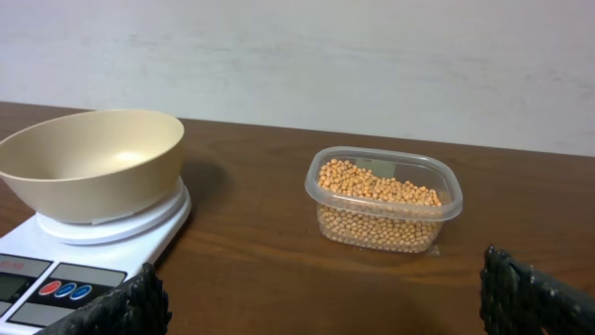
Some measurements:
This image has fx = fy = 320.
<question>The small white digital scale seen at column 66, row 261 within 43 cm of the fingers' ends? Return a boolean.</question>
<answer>true</answer>
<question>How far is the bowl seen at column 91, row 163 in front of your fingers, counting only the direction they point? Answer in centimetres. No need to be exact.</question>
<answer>28</answer>
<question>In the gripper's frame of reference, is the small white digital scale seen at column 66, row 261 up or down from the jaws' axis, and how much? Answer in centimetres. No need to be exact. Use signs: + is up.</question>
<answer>-12</answer>
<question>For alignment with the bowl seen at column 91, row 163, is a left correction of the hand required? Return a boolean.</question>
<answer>true</answer>
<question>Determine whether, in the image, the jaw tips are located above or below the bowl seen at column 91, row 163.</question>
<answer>below</answer>
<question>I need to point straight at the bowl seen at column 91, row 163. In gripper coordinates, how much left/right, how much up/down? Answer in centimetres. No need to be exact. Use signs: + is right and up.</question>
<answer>(-27, -7)</answer>
